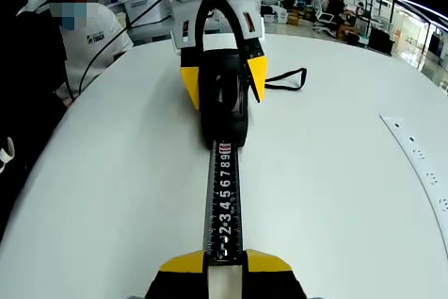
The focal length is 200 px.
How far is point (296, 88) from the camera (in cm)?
27.8
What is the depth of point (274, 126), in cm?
22.5
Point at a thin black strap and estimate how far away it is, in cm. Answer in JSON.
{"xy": [302, 70], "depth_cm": 27.4}
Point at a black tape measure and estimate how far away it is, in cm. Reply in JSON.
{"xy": [222, 219], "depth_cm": 13.3}
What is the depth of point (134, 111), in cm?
26.1
